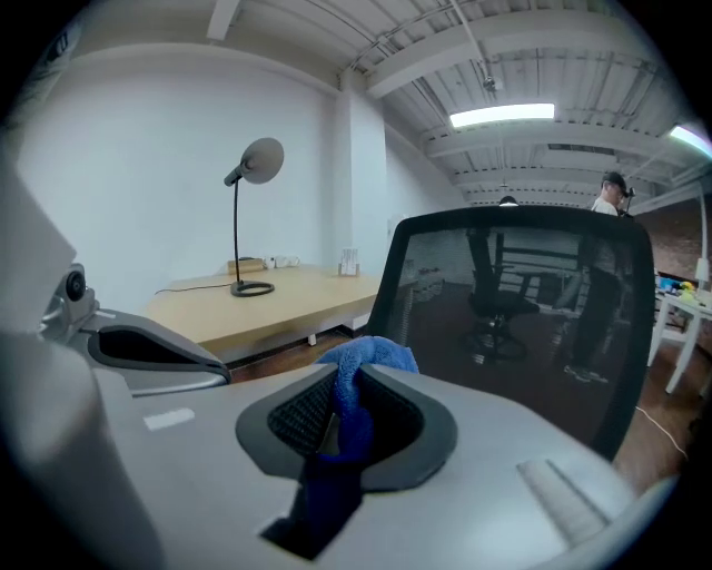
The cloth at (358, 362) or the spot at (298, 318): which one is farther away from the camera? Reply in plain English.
Of the cloth at (358, 362) and the spot at (298, 318), the one farther from the camera is the spot at (298, 318).
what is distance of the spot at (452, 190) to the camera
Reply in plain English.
The depth at the spot at (452, 190) is 365.9 cm.
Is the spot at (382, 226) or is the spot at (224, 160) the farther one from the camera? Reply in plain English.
Between the spot at (224, 160) and the spot at (382, 226), the one that lies farther from the camera is the spot at (382, 226).
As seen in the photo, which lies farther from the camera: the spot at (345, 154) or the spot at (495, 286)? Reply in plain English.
As for the spot at (345, 154) and the spot at (495, 286), the farther away is the spot at (345, 154).
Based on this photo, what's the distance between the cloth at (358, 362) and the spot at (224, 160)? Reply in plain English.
From the cloth at (358, 362) to the spot at (224, 160) it is 146.0 cm.
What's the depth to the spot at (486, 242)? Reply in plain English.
The spot at (486, 242) is at a depth of 23.9 cm.
